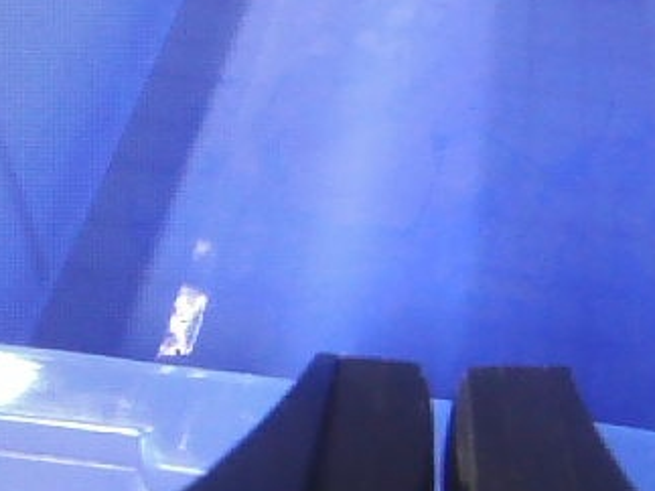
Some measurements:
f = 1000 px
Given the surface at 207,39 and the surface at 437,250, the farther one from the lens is the surface at 207,39.
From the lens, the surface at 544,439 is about 9.6 centimetres away.
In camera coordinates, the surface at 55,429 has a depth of 19.9 centimetres.
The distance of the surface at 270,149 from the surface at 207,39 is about 8.3 centimetres.
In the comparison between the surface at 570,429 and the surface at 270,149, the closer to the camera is the surface at 570,429.
